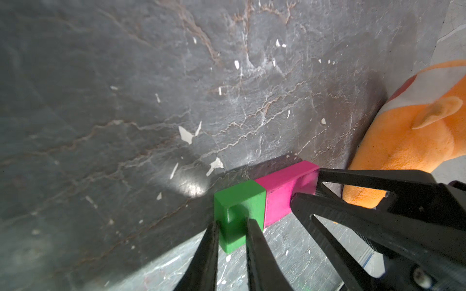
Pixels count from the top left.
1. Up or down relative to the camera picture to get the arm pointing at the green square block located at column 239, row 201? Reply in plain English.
In the gripper's camera frame, the direction toward the green square block located at column 239, row 201 is up.
